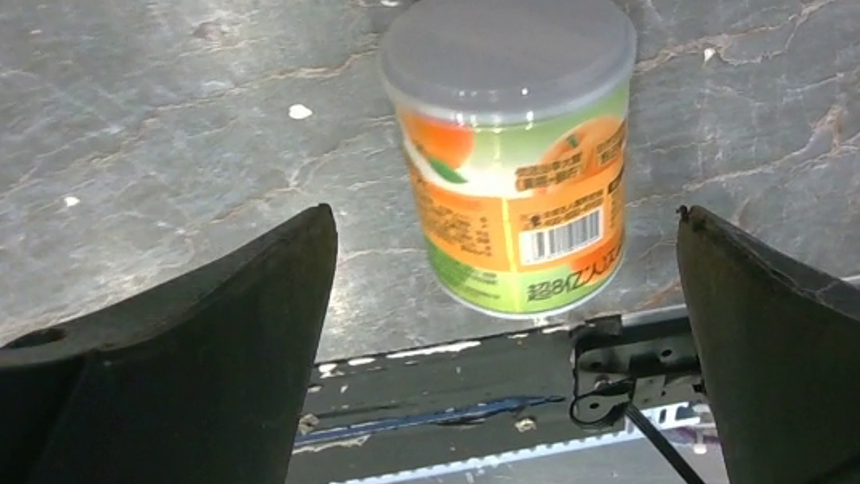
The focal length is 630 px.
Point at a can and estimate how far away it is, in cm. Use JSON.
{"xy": [506, 74], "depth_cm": 16.0}
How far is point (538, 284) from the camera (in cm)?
19.5
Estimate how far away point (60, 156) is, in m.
0.227
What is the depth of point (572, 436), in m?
0.392
